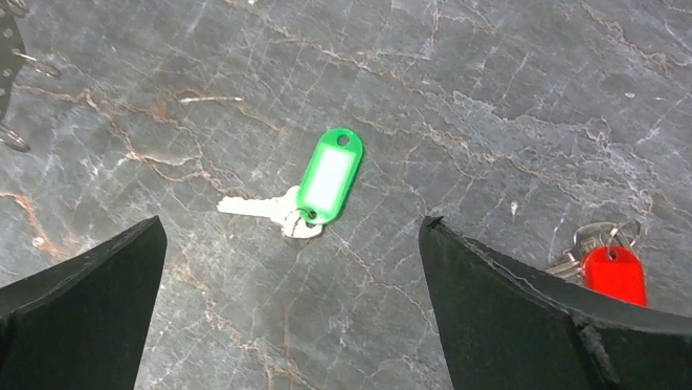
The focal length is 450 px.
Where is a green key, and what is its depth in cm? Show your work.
Pixel: (330, 172)
Edge pixels: (309, 224), (348, 128)
Size in pixels = √((348 − 309)² + (224 − 128)²) = 104 px
Actual size ≈ 4.9 cm
Distance = focal length × actual size / size in pixels = 450 × 4.9 / 104 = 21.2 cm
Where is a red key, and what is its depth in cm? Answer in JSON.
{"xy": [614, 279], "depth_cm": 18.4}
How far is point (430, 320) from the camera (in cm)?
19.7
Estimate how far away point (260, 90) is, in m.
0.23
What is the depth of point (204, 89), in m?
0.24
